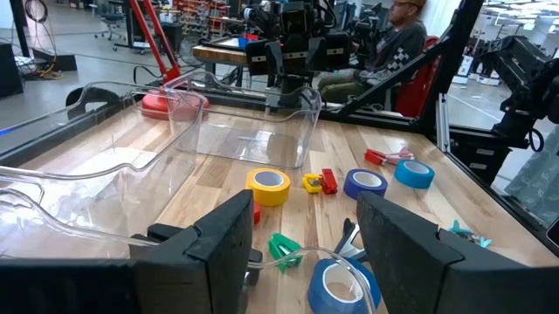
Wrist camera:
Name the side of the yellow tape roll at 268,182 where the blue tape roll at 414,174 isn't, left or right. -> Left
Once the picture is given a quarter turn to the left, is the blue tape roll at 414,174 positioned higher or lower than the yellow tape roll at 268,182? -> Higher
